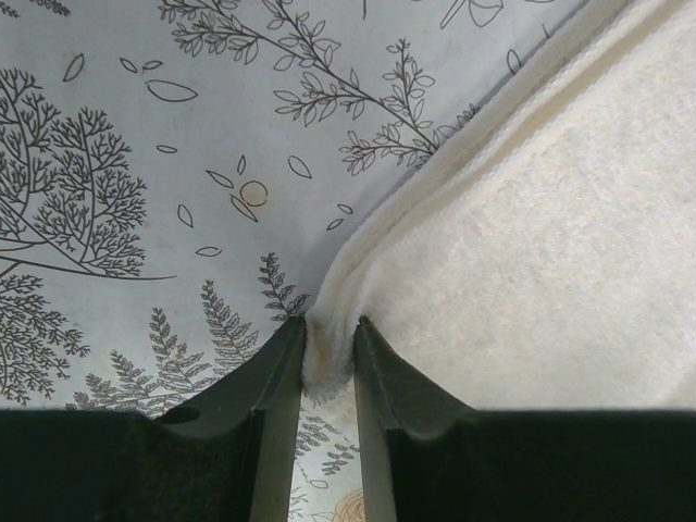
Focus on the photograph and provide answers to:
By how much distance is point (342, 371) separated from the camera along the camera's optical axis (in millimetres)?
159

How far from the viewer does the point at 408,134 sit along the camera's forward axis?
0.415 feet

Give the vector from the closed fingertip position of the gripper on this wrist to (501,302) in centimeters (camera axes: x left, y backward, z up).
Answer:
(-5.6, -0.2, 0.8)

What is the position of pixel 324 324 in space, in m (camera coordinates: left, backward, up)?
(0.008, -0.148, -0.020)

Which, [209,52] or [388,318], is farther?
[388,318]

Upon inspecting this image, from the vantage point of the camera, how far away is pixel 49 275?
0.409 feet

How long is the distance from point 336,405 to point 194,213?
0.285 feet

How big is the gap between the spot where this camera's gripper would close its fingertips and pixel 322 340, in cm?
0.6

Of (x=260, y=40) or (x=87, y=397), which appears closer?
(x=260, y=40)

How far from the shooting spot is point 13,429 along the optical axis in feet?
0.109

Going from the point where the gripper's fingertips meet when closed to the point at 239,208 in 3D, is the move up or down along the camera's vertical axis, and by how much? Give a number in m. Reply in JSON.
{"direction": "up", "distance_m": 0.035}

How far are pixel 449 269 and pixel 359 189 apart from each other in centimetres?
3.7

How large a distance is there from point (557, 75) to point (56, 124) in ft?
0.410

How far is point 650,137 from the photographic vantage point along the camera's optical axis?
13.3 cm

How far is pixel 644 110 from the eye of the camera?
130mm

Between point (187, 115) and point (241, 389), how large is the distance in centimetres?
6.7

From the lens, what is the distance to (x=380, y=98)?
0.120m

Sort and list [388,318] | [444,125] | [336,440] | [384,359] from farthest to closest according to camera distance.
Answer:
[336,440] > [388,318] > [444,125] > [384,359]

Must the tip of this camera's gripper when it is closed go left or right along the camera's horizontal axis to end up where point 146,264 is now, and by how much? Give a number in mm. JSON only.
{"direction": "left", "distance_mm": 50}

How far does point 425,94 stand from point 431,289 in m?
0.057

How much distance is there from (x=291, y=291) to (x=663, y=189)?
115mm

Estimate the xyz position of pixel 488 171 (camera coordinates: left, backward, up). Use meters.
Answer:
(-0.039, -0.131, 0.025)

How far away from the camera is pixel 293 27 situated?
0.354 feet

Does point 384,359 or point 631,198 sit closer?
point 384,359

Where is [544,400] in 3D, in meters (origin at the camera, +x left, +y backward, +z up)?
(-0.075, -0.179, -0.053)

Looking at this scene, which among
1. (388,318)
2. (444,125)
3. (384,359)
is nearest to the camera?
(384,359)

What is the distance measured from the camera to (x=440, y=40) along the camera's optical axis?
116mm
